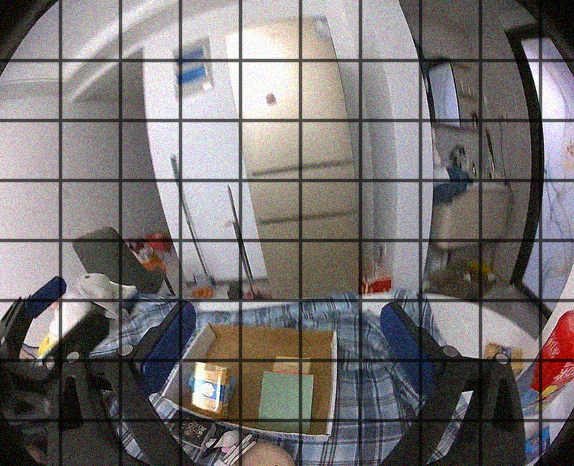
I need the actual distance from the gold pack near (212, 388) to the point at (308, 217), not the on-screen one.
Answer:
0.940 meters
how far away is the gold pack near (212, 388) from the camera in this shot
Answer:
0.246 meters
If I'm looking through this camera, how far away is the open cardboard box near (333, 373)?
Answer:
0.265 meters
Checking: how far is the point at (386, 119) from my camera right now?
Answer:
1.023 meters
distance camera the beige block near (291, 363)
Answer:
0.306 meters
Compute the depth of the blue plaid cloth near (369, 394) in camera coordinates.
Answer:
0.249 meters
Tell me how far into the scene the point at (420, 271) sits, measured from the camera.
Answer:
1.272 meters
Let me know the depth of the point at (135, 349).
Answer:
0.062 meters
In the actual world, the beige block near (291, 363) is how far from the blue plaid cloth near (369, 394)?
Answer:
0.132 meters
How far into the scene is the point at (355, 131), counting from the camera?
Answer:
1.382 meters
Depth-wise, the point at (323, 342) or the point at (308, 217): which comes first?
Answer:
the point at (323, 342)
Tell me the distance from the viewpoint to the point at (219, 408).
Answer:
0.226 meters
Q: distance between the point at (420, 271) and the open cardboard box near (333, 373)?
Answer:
1.308 meters
